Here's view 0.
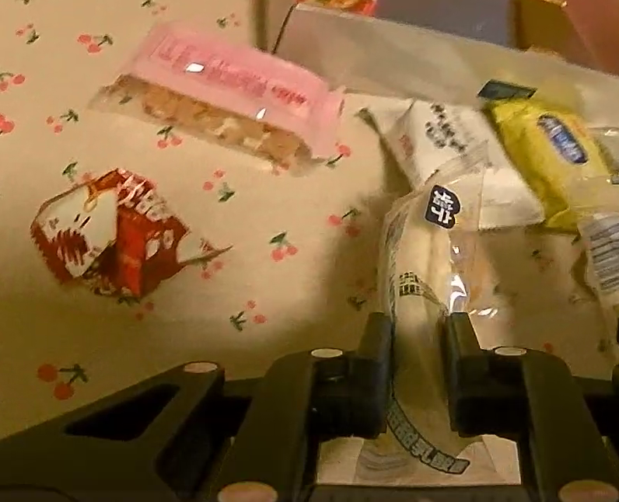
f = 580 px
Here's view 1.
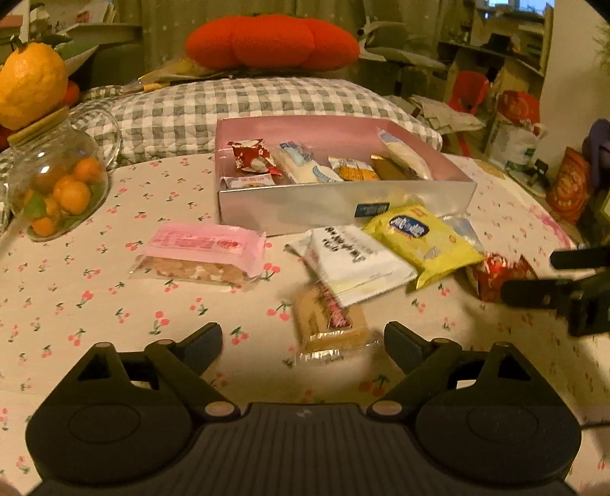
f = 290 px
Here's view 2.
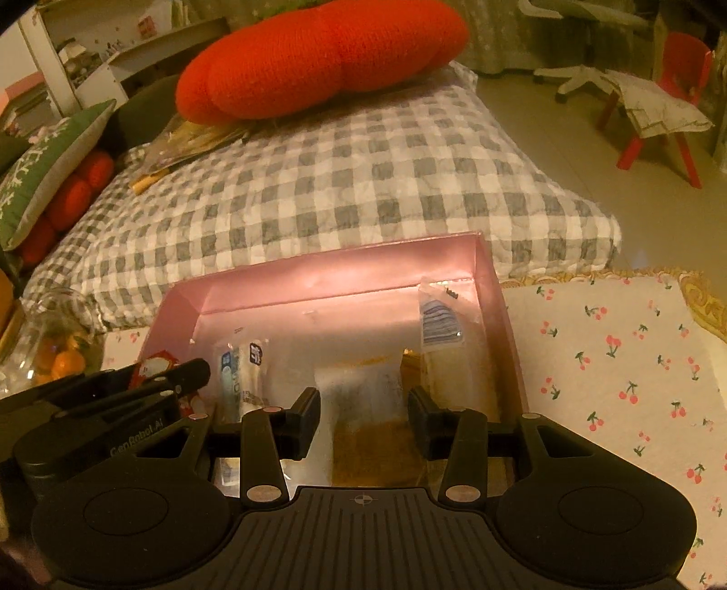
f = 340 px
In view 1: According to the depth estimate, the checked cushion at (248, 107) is 35.0 centimetres from the camera.
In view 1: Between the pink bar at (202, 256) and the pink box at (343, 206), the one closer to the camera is the pink bar.
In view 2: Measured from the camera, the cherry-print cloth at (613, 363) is 17.6 centimetres away.
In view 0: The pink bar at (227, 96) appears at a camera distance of 22.7 centimetres.
